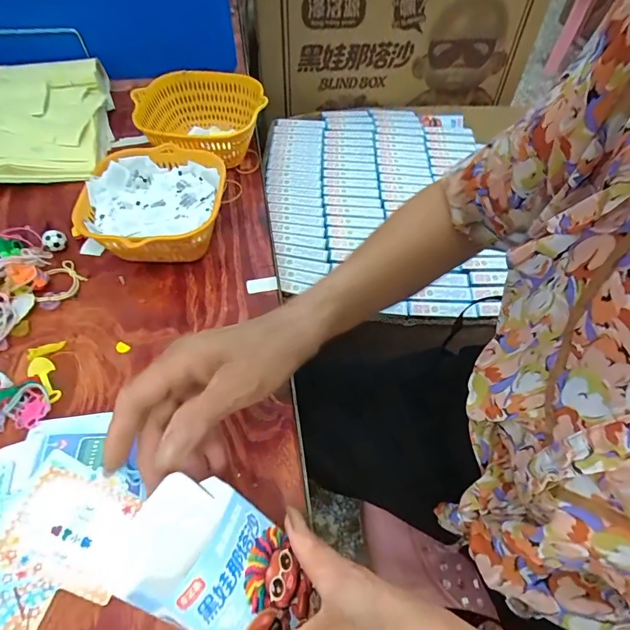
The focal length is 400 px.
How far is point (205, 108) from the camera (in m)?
0.474
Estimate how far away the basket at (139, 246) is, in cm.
42.6
